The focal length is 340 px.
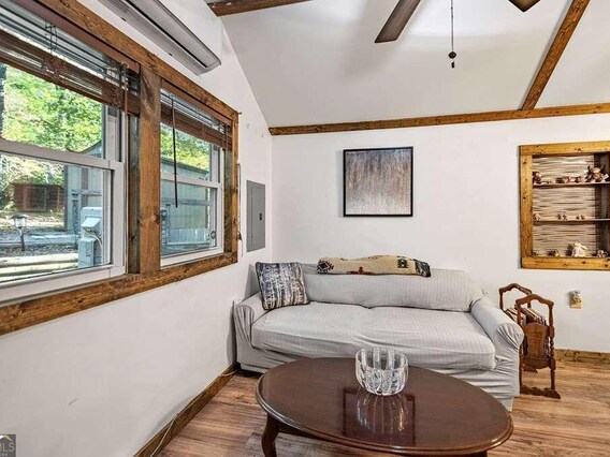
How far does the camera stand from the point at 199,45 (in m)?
1.92

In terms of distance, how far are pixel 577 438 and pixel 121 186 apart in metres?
2.94

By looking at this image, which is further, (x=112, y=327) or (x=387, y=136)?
(x=387, y=136)

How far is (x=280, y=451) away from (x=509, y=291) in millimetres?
2604

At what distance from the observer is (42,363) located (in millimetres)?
1204

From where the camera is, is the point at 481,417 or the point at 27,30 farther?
the point at 481,417

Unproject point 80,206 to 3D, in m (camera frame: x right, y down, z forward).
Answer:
(-1.08, -0.11, 1.56)

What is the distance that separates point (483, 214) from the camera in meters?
3.36

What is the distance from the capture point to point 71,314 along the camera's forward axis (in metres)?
1.31

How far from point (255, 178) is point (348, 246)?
1222 mm

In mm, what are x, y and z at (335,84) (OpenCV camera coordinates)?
(273, -1322, 3087)

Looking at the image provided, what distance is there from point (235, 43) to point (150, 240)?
1.87 m

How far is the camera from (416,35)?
2615 mm

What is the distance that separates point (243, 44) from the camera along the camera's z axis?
2.74 metres

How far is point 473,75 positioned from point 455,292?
1.87m

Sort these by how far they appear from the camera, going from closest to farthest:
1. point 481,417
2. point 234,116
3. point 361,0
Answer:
point 481,417 < point 361,0 < point 234,116

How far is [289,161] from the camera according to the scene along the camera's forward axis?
376 centimetres

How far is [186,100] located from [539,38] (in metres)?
2.61

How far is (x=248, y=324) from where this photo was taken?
2670 mm

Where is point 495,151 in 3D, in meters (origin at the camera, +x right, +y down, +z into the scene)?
(1.83, -0.74, 3.33)

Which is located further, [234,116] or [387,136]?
[387,136]

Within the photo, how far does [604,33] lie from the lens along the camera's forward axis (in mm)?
2505

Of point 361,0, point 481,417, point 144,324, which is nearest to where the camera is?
point 481,417
